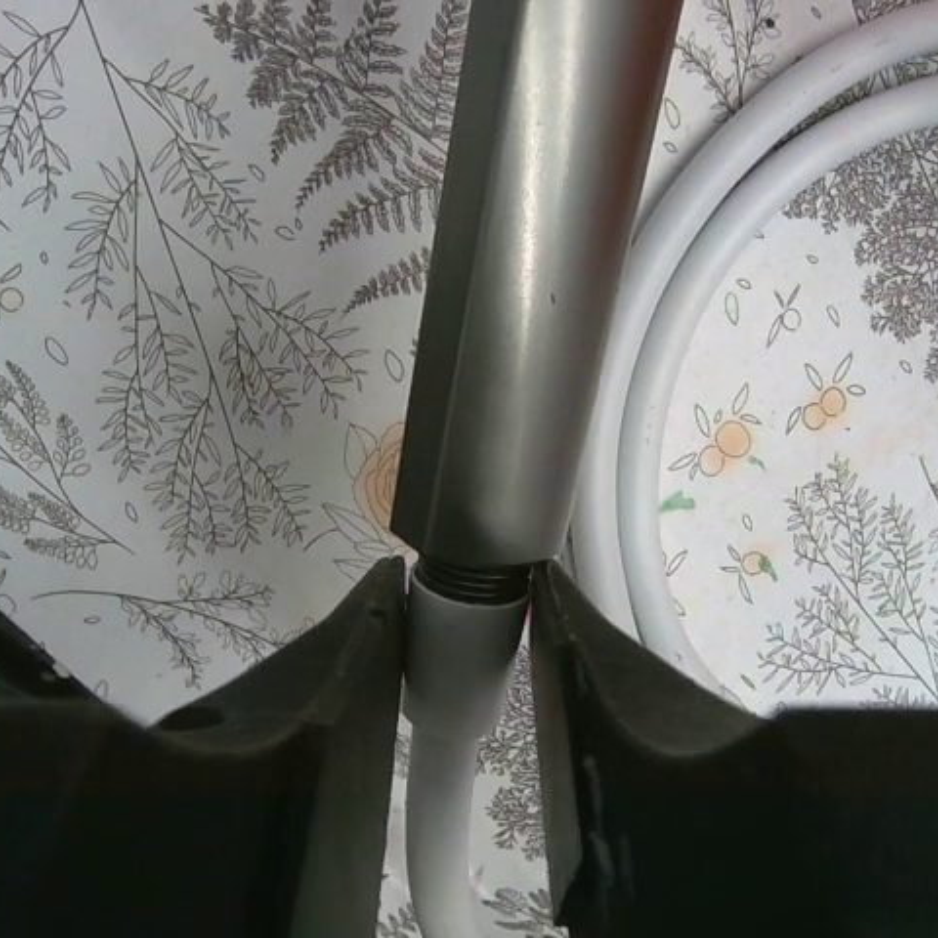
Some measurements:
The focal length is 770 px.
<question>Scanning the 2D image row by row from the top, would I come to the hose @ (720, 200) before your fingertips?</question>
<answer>yes</answer>
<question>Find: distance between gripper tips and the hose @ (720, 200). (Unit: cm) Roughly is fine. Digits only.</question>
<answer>14</answer>
